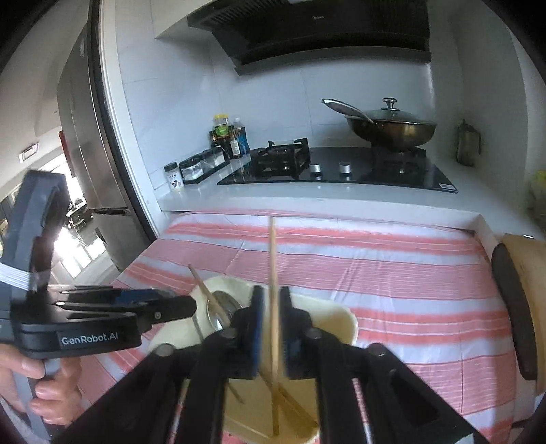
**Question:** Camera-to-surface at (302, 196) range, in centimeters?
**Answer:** Approximately 50 cm.

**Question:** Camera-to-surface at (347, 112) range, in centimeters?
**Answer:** Approximately 40 cm.

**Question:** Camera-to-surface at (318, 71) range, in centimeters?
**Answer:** Approximately 72 cm.

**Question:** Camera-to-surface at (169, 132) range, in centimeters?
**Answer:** Approximately 73 cm.

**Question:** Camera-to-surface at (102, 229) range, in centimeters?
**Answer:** Approximately 121 cm.

